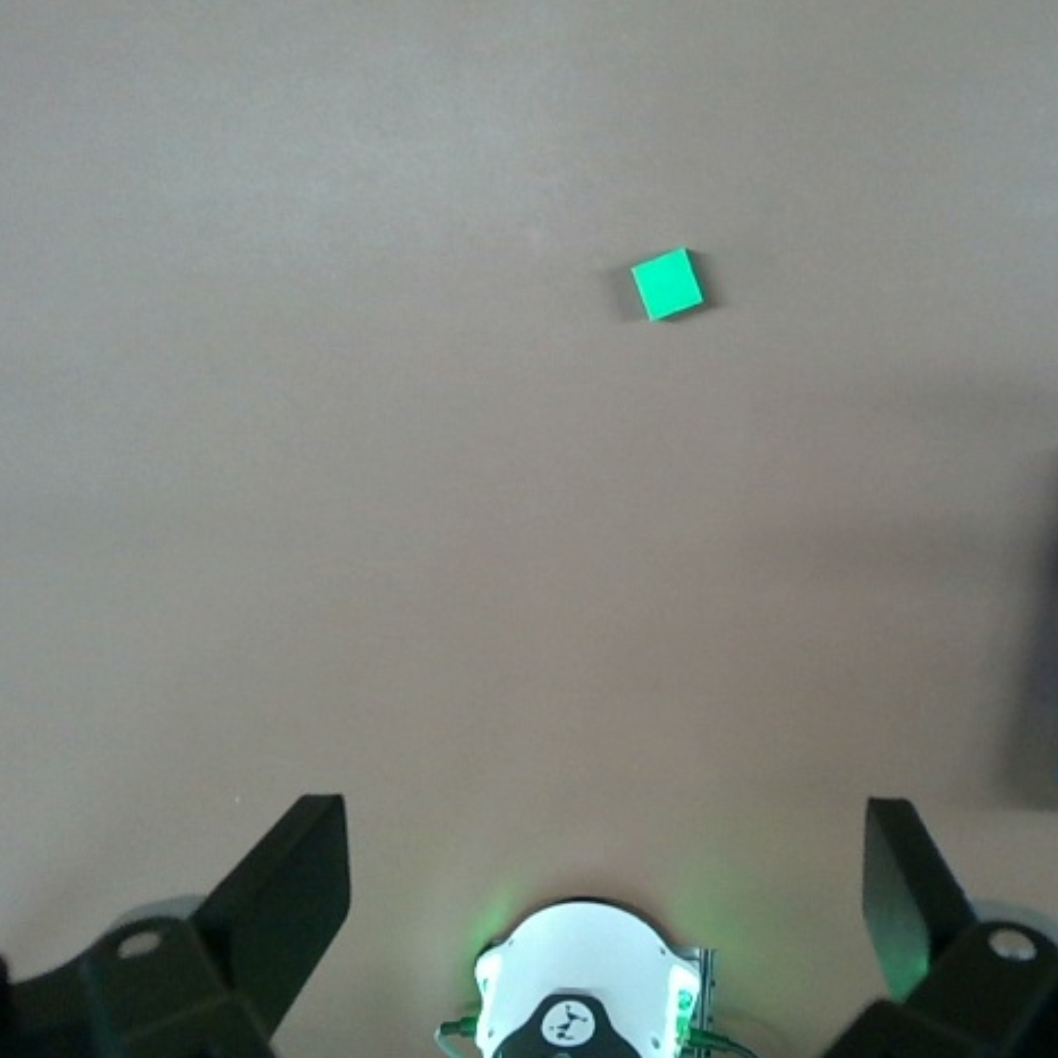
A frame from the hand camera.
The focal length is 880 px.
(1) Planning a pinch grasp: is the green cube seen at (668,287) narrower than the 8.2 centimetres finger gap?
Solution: Yes.
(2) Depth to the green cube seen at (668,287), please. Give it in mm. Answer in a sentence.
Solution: The green cube seen at (668,287) lies at roughly 547 millimetres from the camera.
